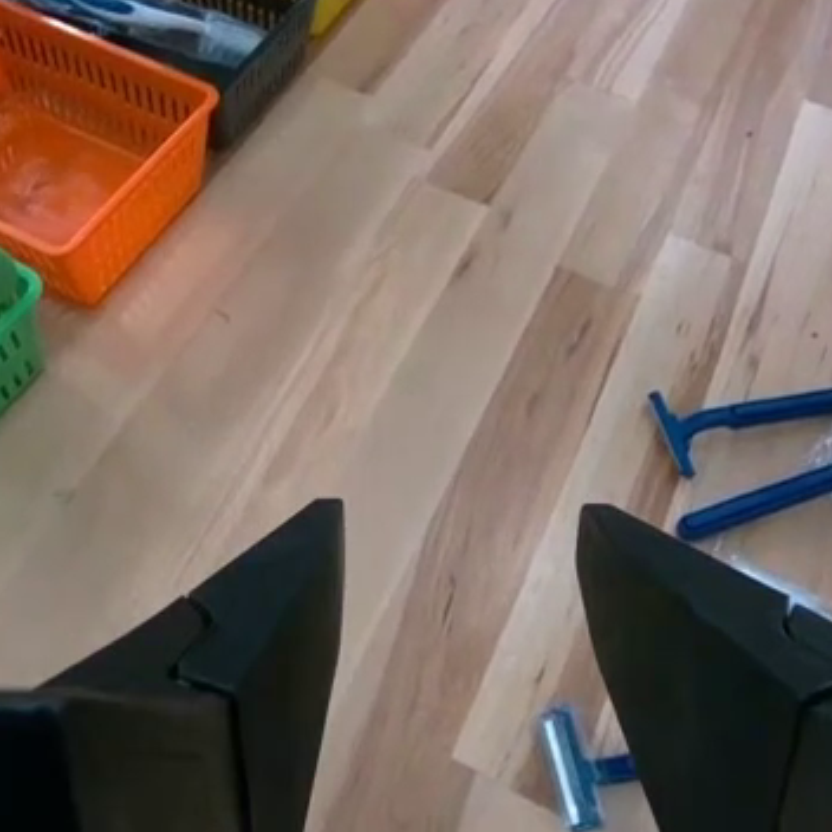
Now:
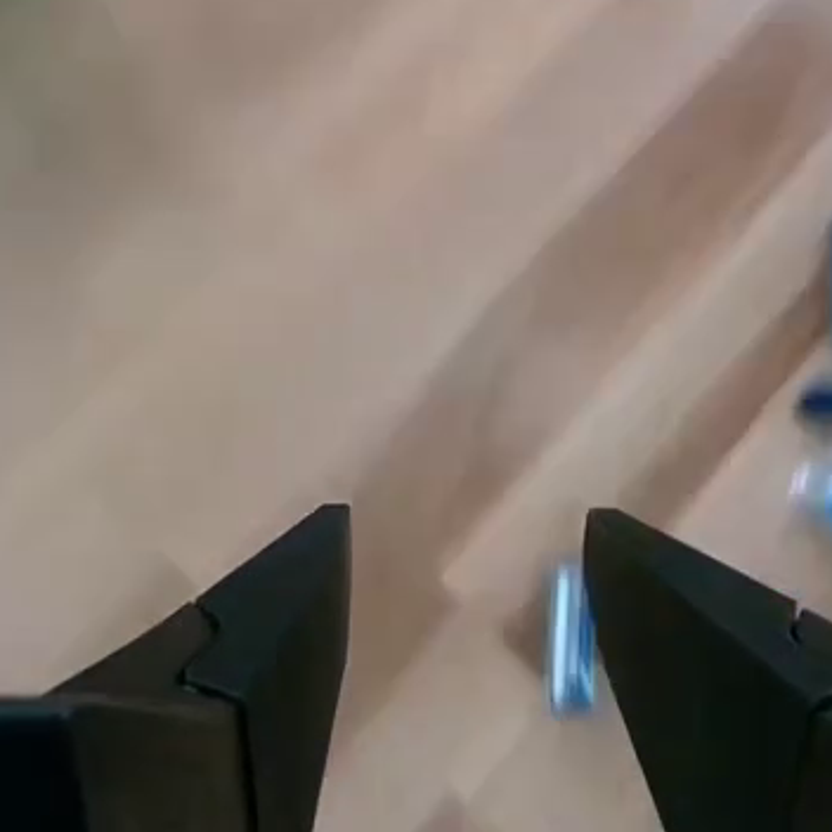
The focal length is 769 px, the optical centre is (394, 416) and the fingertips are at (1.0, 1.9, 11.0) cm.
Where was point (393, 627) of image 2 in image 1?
[429, 798]
